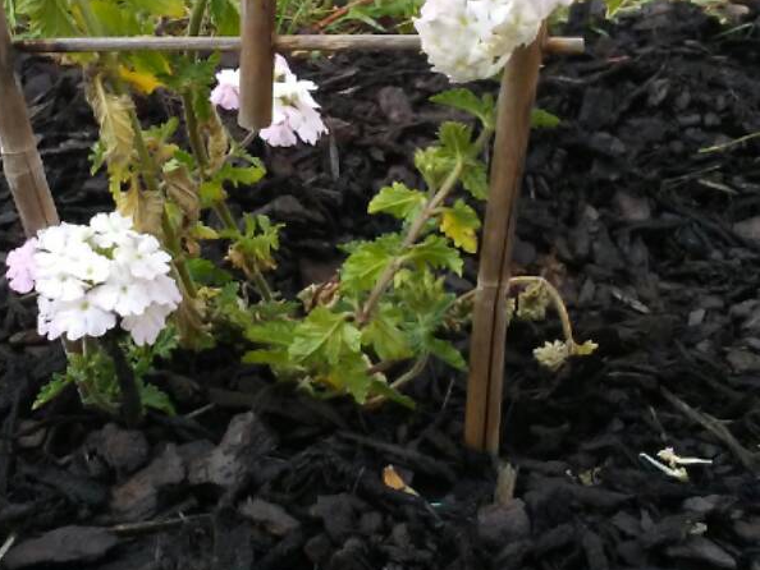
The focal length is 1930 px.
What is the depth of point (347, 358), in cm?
77.7
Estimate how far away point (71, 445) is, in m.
0.844
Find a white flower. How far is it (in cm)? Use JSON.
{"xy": [485, 10], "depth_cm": 65.1}
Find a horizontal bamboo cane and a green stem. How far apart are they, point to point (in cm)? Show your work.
Horizontal bamboo cane: at (237, 46), depth: about 73.7 cm
Green stem: at (201, 151), depth: about 84.0 cm
Gap in the image plane: about 4.5 cm
Depth gap = 84.0 - 73.7 = 10.3 cm
Distance = sqrt(gap in the image plane^2 + depth gap^2) = sqrt(4.5^2 + 10.3^2) = 11.2 cm
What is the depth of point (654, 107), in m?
1.085
